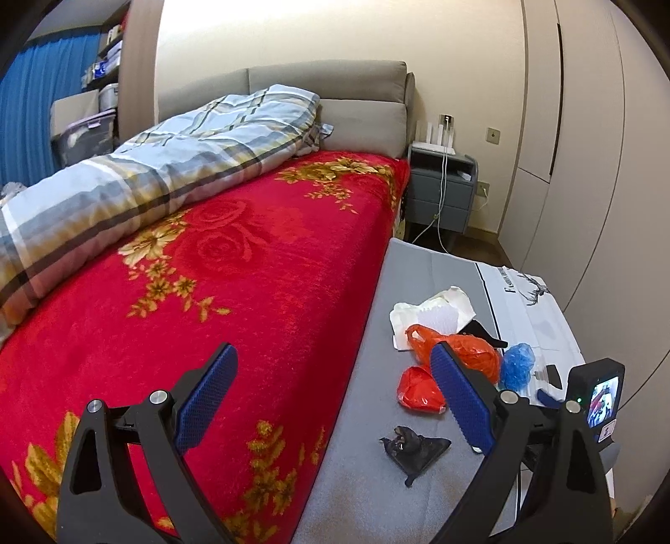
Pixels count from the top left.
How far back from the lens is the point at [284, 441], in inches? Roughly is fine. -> It's about 7 in away.
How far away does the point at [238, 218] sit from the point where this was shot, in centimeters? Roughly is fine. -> That's 41 cm.
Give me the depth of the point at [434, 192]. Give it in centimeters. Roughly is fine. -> I'd estimate 109 cm.
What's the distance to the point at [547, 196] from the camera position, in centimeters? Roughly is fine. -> Roughly 81 cm from the viewpoint.
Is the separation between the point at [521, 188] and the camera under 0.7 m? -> No
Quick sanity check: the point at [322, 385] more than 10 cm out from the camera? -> Yes
